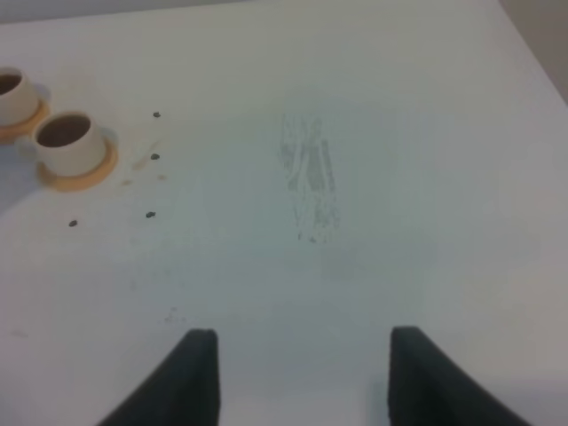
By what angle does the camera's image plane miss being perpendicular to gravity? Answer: 39°
